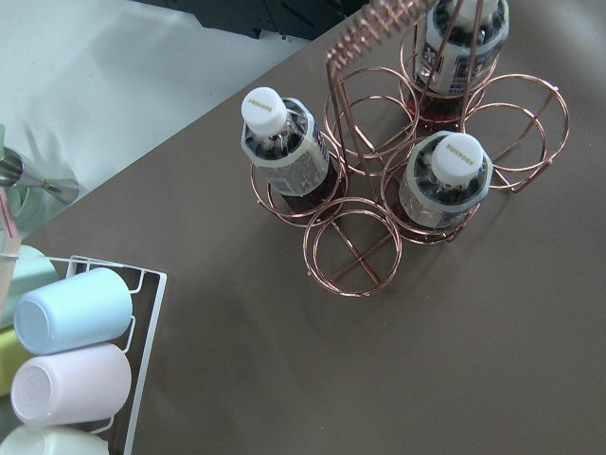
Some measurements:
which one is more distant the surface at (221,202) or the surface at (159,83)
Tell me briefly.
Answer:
Looks like the surface at (159,83).
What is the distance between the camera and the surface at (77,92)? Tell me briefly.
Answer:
57.9 inches or so.
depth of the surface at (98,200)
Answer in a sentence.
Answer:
The depth is 21.6 inches.
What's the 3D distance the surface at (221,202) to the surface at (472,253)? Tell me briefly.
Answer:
Somewhere around 11.3 inches.
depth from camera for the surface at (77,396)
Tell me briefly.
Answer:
Somewhere near 15.6 inches.
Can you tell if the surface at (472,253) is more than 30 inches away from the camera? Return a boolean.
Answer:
false
